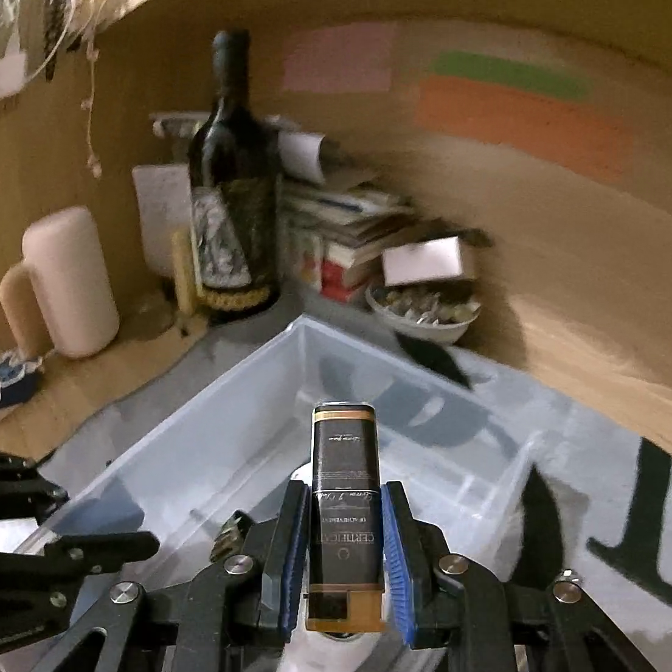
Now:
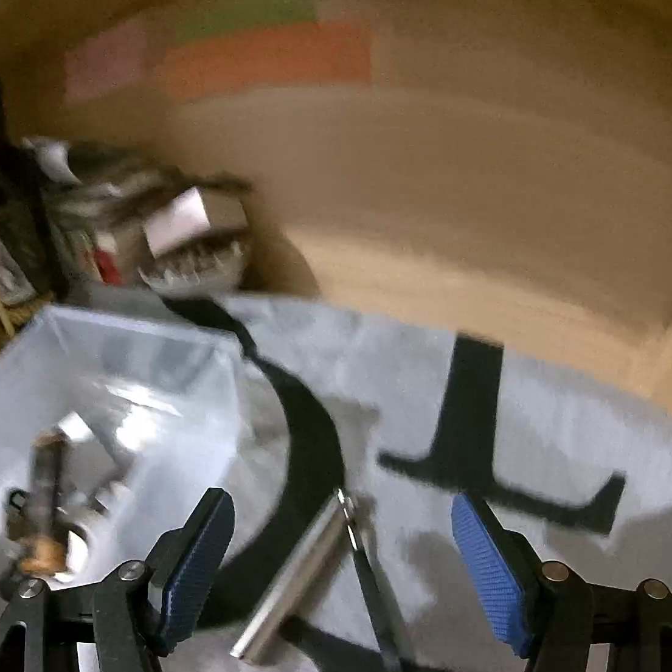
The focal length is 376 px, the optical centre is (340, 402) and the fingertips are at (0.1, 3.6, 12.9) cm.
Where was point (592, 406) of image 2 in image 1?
out of view
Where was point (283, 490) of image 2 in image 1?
[518, 561]
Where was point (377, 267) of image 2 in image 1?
[584, 357]
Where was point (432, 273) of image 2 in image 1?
[627, 375]
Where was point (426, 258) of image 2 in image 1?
[627, 361]
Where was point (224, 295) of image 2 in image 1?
[452, 345]
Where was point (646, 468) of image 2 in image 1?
out of view
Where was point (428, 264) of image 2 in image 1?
[626, 367]
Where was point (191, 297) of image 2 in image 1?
[424, 339]
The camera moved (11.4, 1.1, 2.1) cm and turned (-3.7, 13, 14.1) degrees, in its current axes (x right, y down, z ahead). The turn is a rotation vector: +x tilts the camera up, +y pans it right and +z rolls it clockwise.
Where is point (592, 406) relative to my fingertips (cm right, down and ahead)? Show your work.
In image 1: out of view, so can't triangulate
Depth ≈ 23.9 cm
Right of the camera ≈ 19.1 cm
Down from the camera ≈ 0.3 cm
Offset = (right, down, depth) - fingertips = (19.1, 0.3, 23.9) - (0.1, 3.6, 12.9) = (19.0, -3.3, 11.0) cm
Between the fingers? no
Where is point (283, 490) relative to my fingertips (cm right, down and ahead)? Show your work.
In image 1: (518, 561)
Lens distortion: too large to triangulate
Depth ≈ 20.8 cm
Right of the camera = (x - centre x) · depth / focal length = (283 - 340) · 20.8 / 376 = -3.2 cm
Down from the camera = (y - centre y) · depth / focal length = (490 - 402) · 20.8 / 376 = 4.9 cm
Offset = (right, down, depth) - fingertips = (-3.2, 4.9, 20.8) - (0.1, 3.6, 12.9) = (-3.3, 1.3, 7.9) cm
Between the fingers? no
